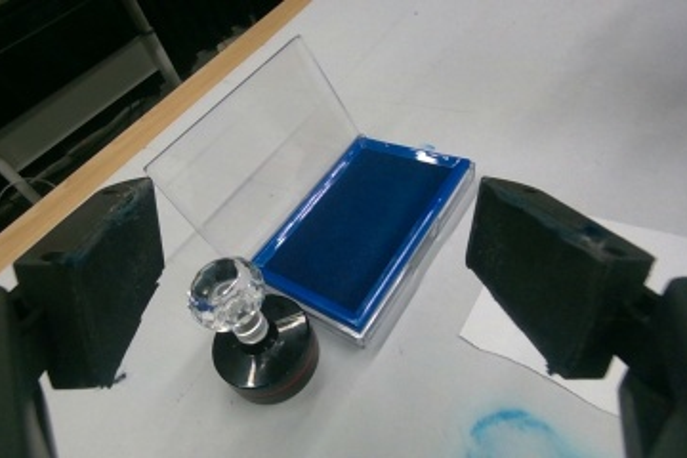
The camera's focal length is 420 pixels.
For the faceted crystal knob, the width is 3.1 cm.
